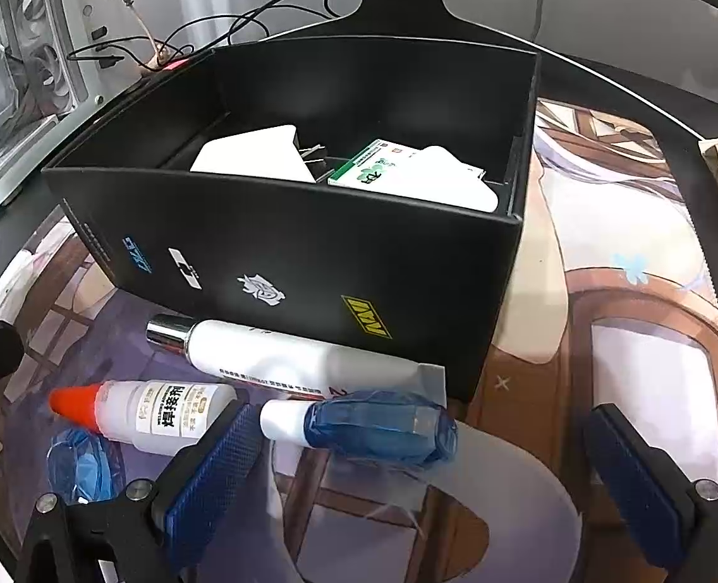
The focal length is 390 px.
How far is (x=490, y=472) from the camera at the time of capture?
9.9cm

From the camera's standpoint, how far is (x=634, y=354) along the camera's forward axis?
11.3 cm

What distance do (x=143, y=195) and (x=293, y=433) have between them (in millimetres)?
79

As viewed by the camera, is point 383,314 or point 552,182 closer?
point 383,314

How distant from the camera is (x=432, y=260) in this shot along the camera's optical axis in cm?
7.1

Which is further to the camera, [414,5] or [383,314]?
[414,5]

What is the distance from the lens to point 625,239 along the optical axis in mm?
149

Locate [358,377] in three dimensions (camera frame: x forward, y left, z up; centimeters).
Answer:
(10.2, 0.0, -2.3)

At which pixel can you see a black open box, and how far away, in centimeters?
[307, 240], 8.2 centimeters

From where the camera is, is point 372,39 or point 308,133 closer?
point 372,39

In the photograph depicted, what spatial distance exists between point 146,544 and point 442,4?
1.581 feet

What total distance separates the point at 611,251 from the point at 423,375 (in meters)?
0.11

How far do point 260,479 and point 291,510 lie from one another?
14 mm

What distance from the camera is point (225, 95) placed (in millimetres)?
198

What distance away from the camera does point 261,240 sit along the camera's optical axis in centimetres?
8.8

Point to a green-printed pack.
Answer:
[386, 163]

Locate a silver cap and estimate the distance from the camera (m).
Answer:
[170, 334], 0.128 m

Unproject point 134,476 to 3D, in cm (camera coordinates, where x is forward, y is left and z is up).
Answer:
(10.9, 8.2, -6.3)

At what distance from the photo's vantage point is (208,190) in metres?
0.08

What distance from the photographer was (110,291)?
168 millimetres

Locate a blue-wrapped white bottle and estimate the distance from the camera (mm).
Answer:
[370, 426], 87 mm
